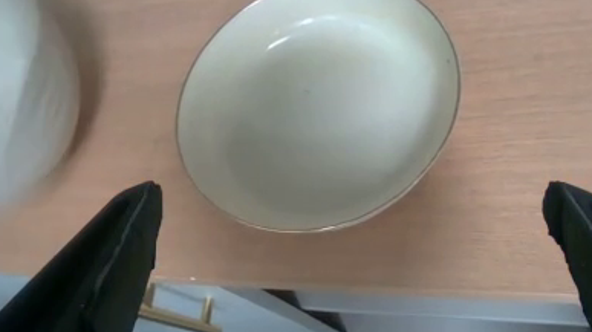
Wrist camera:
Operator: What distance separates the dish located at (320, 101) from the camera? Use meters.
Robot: 0.268 m
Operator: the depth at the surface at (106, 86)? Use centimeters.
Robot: 31.5 cm
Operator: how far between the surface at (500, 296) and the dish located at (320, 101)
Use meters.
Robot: 0.131 m
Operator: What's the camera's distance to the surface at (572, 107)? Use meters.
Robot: 0.230 m
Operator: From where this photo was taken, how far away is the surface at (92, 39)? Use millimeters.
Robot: 339 mm
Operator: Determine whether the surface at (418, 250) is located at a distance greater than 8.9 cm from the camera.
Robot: Yes
